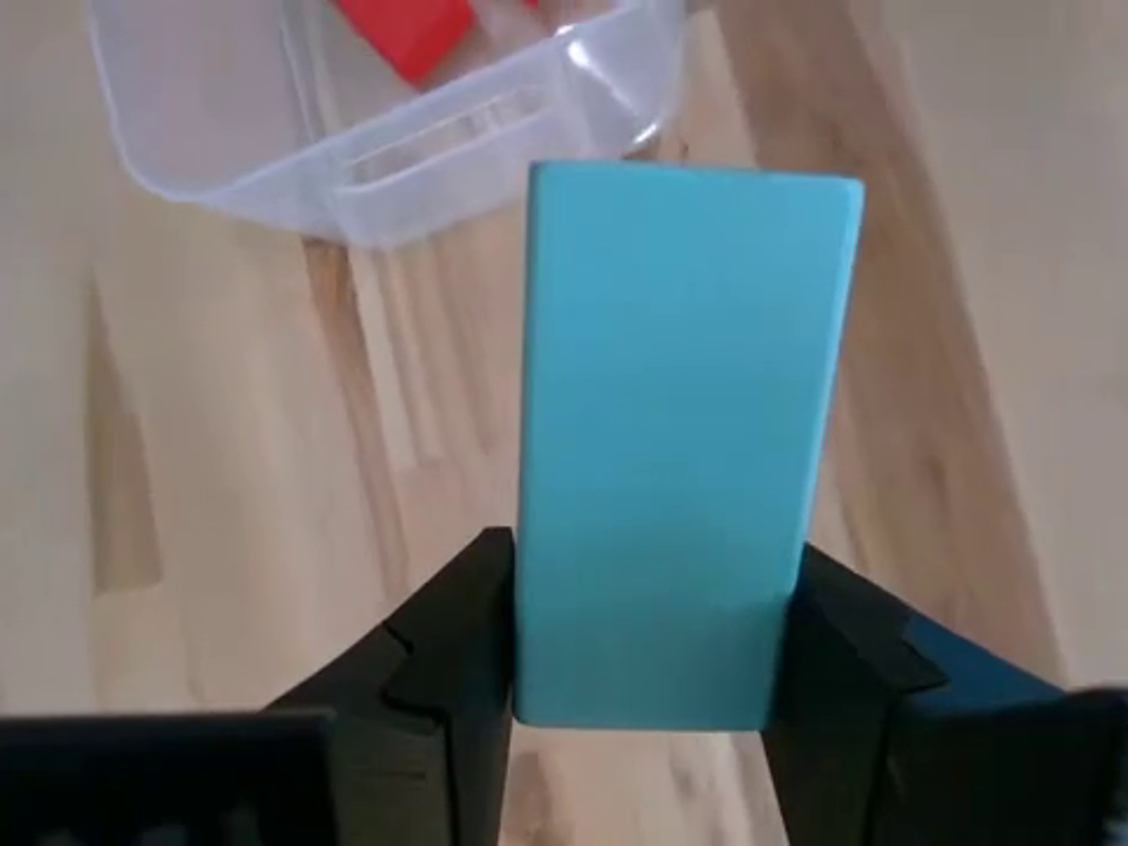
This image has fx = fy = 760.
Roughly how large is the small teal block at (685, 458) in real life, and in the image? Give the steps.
Real size ≈ 6.1 cm
Endpoints: (676, 730), (696, 169)
Size in the image = √((696 - 676)² + (730 - 169)²) = 561 px
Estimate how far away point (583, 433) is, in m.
0.078
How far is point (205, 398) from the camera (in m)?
0.269
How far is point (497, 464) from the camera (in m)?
0.239
